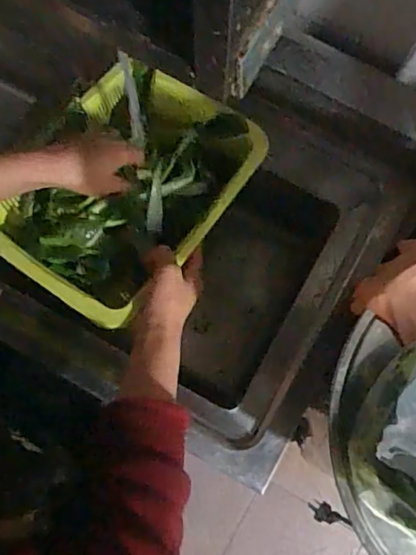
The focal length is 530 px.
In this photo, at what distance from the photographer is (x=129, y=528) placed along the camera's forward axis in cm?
40.0

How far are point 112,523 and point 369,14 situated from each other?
569 millimetres

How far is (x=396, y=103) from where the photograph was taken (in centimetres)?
65.0

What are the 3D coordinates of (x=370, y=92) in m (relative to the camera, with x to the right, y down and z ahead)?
(0.199, -0.227, 0.650)

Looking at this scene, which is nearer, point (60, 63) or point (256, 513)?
point (60, 63)

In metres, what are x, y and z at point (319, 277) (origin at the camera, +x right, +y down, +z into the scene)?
(0.150, 0.000, 0.708)

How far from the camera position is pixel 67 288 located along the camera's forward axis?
1.960 feet

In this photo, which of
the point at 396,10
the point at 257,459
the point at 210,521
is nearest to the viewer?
the point at 396,10

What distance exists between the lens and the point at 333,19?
60.0 centimetres

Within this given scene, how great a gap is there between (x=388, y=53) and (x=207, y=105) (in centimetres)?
22.3

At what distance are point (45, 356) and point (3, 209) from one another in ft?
0.63

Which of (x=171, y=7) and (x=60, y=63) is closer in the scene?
(x=171, y=7)

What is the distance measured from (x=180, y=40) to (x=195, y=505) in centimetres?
122.2

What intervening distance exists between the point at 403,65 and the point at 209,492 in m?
1.18

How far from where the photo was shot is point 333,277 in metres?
0.70

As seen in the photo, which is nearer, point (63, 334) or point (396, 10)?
point (396, 10)

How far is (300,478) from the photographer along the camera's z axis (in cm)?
141.9

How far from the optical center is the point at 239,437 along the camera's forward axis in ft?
2.17

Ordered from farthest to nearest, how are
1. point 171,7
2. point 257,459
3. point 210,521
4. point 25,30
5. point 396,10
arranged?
point 210,521 → point 25,30 → point 257,459 → point 396,10 → point 171,7

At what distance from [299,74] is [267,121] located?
0.234ft

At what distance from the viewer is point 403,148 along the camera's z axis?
678mm

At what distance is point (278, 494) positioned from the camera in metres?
1.42

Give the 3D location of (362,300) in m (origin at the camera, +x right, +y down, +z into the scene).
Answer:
(0.152, 0.023, 0.521)
